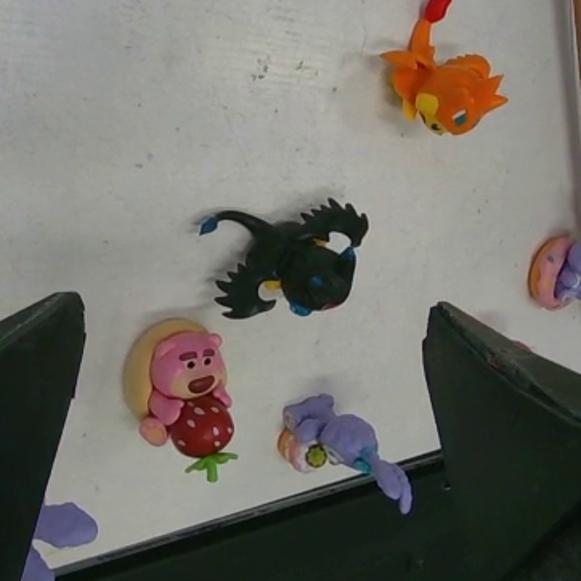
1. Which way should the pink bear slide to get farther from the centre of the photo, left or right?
left
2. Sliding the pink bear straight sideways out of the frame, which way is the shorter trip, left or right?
left
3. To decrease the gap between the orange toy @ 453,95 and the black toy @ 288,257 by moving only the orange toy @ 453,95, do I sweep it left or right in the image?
left
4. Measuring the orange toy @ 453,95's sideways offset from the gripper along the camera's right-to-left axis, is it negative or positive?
negative
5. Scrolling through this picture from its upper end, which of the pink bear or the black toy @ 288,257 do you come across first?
the black toy
